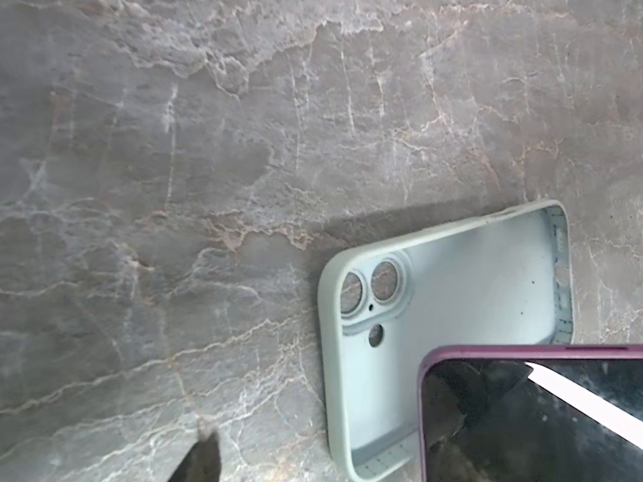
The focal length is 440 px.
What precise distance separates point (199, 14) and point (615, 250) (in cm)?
27.1

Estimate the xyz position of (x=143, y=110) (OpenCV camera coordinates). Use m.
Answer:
(-0.047, -0.033, 0.115)

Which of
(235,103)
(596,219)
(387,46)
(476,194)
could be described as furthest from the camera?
(596,219)

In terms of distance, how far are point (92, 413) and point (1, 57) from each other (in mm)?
82

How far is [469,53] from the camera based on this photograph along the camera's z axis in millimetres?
188

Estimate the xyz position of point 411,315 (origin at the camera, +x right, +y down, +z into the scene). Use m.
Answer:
(0.035, 0.026, 0.174)

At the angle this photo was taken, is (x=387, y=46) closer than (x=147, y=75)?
No

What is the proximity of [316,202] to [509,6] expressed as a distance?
0.14 m

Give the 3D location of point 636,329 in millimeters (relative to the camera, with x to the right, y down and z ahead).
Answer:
(208, 54, 293)

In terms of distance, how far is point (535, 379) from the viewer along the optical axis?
13.7 centimetres

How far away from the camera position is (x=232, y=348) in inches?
5.25

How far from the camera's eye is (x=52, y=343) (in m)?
0.11

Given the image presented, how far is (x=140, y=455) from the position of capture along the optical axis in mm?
120

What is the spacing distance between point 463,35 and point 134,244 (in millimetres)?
155

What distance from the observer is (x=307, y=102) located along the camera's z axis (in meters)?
0.14

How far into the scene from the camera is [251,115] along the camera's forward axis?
5.21 inches

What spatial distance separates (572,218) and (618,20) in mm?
130

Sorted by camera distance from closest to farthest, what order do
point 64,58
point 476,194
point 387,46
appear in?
point 64,58 → point 387,46 → point 476,194

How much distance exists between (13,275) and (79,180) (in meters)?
0.03

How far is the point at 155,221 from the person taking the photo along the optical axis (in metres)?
0.12

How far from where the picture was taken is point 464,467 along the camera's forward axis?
0.280 feet

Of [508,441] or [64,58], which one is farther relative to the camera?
[508,441]

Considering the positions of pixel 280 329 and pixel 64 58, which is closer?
pixel 64 58
